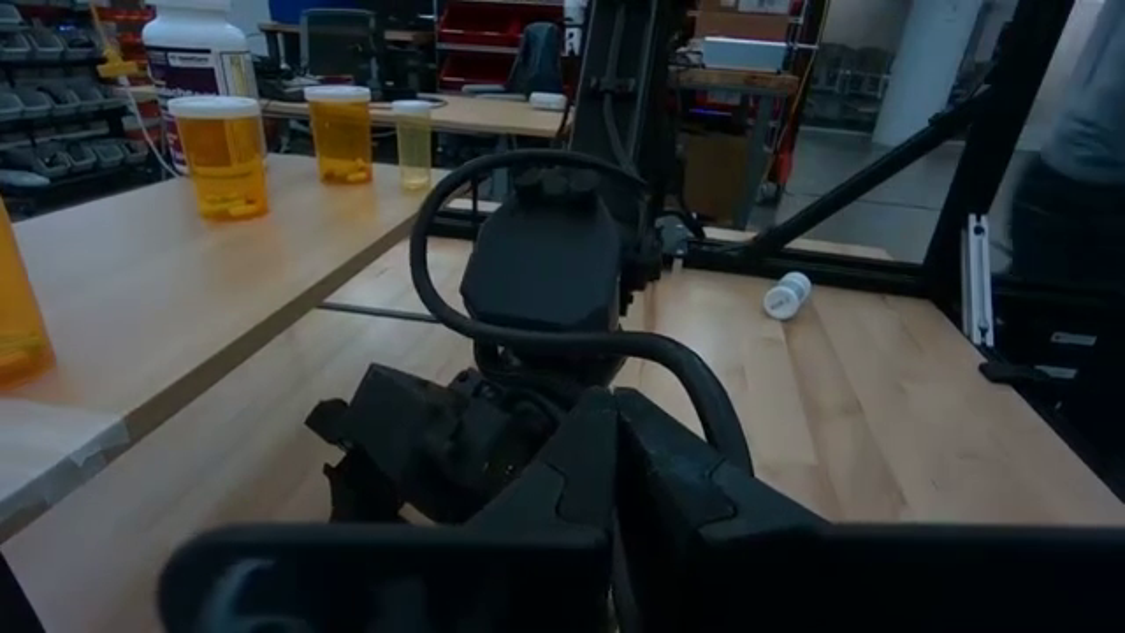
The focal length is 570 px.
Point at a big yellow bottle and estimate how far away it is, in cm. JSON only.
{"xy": [29, 366], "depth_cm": 19.1}
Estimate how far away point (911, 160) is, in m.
0.64
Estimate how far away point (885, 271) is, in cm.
71.9
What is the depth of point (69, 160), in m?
3.45
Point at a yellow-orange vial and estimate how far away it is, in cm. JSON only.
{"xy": [217, 120], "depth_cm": 31.5}
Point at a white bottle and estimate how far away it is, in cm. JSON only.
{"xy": [201, 60], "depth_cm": 38.5}
